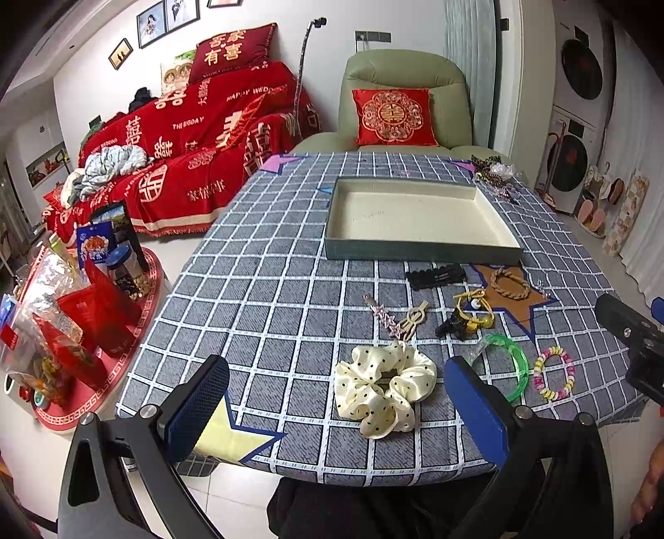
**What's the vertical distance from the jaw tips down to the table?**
Roughly 10.7 cm

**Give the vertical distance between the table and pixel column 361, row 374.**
Roughly 2.9 cm

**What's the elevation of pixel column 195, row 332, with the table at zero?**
Roughly 0.0 cm

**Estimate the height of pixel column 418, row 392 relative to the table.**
Roughly 2.4 cm

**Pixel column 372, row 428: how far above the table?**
Roughly 2.6 cm

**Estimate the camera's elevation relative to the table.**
Roughly 22.5 cm

